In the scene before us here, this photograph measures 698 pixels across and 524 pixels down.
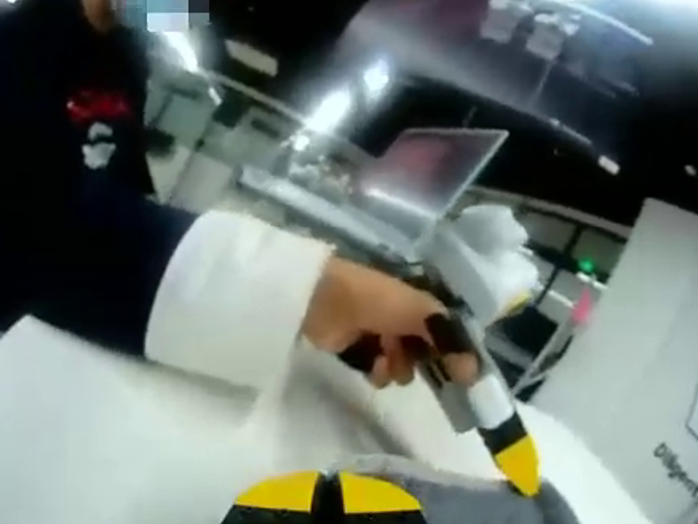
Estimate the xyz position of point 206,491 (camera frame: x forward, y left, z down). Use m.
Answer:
(0.119, 0.064, 0.103)

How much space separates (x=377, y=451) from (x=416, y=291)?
0.415ft

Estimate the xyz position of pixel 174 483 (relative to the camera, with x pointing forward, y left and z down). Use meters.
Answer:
(0.113, 0.077, 0.097)

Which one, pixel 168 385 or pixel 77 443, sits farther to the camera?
pixel 168 385

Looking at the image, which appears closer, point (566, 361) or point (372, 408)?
point (372, 408)

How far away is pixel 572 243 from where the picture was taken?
323.4 centimetres

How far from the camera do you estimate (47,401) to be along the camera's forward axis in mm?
102

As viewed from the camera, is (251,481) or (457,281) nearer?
(251,481)

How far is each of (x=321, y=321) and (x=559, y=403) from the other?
103.99 inches

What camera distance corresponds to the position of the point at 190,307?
160mm

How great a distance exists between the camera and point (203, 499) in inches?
4.48

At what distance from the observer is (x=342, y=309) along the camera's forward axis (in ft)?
0.709

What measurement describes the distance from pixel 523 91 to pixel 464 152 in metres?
0.158

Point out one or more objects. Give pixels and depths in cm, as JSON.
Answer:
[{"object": "white sleeve", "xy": [232, 301], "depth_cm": 16.4}, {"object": "white table", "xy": [58, 464], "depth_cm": 8.0}]

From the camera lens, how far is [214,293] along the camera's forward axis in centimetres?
16.4

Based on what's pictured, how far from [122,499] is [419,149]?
0.668m

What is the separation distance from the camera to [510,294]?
201mm

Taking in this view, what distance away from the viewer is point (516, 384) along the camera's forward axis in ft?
7.611
